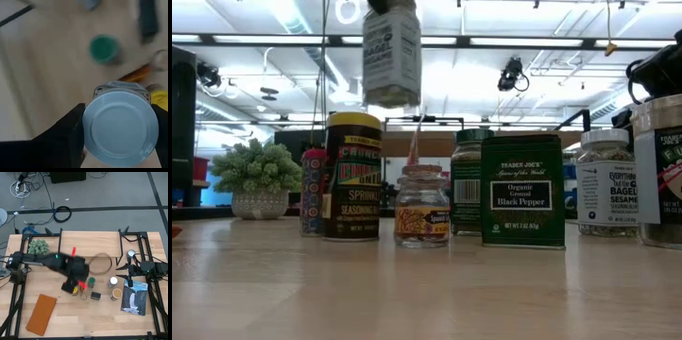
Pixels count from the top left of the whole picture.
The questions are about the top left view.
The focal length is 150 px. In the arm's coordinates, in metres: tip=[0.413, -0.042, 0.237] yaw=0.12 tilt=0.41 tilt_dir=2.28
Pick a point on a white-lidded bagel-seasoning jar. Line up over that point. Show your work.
White-lidded bagel-seasoning jar: pixel (120, 128)
Where the gripper would land: (120, 111)
Error right in the picture ≈ 0.003 m
Error up in the picture ≈ -0.005 m
Picture right, in the arm's axes = (cos(yaw), sin(yaw)) = (cos(0.12), sin(0.12)) = (0.993, 0.120)
Picture up, in the arm's axes = (-sin(yaw), cos(yaw)) = (-0.120, 0.993)
Move = error right × picture right + error up × picture up = 0.003 × (0.993, 0.120) + (-0.005) × (-0.120, 0.993) = (0.004, -0.005) m
Goal = tip + move = (0.413, -0.042) + (0.004, -0.005) = (0.417, -0.047) m
Length of the move = √(0.004² + (-0.005)²) = 0.006 m
Already lined up (within 0.02 m)? 0.006 < 0.02, so yes
